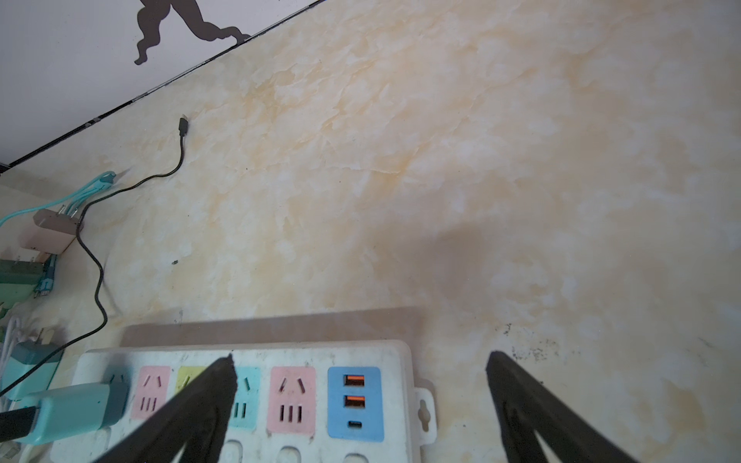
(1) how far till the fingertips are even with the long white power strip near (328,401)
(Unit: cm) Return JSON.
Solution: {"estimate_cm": 3.1}
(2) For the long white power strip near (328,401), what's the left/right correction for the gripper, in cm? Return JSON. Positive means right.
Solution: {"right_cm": -1.7}
